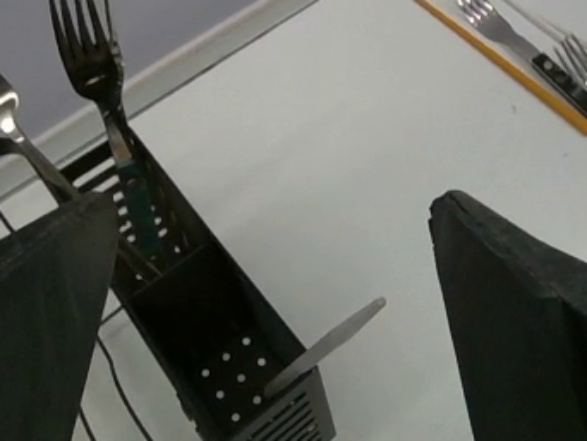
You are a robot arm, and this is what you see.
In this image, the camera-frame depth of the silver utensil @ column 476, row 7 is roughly 555 mm.
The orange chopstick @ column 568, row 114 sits 391 mm from the gripper's fingertips.
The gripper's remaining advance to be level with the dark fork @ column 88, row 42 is 143 mm.
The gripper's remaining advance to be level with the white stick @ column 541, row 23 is 321 mm.
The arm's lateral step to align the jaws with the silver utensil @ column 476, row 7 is 156 mm right.
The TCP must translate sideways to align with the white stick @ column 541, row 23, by 203 mm right.
